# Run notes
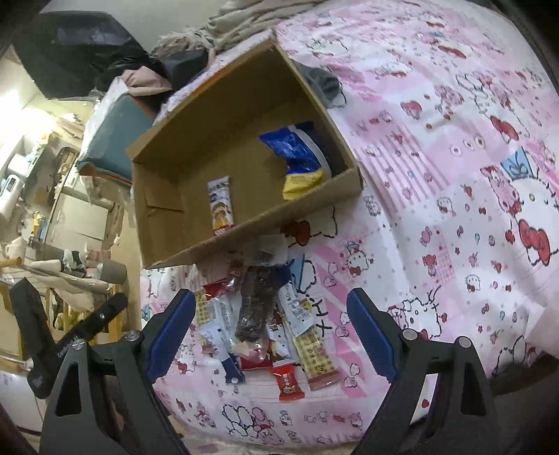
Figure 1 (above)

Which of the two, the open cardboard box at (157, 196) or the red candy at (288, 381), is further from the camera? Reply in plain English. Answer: The open cardboard box is the more distant one.
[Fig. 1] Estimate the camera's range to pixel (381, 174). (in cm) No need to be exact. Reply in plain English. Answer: Roughly 21 centimetres from the viewpoint.
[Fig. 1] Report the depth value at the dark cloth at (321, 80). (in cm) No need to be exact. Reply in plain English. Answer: Its depth is about 27 centimetres.
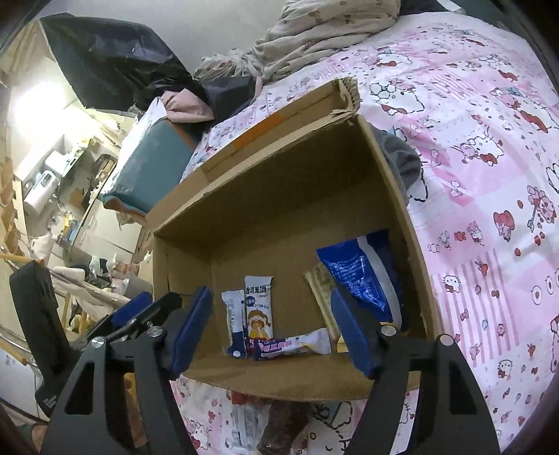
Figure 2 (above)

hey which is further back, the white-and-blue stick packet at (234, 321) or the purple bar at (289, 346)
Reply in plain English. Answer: I'd go with the white-and-blue stick packet.
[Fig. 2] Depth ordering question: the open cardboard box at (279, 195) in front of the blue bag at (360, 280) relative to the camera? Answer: no
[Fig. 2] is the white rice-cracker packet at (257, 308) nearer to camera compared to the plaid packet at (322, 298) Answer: no
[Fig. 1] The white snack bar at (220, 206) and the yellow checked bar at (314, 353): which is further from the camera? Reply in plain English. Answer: Farther: the white snack bar
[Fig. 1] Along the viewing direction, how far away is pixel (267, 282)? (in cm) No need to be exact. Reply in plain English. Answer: About 24 centimetres from the camera.
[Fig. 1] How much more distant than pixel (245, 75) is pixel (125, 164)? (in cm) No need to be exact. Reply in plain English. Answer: By about 34 centimetres.
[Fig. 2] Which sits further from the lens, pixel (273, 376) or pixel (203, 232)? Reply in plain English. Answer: Pixel (203, 232) is farther.
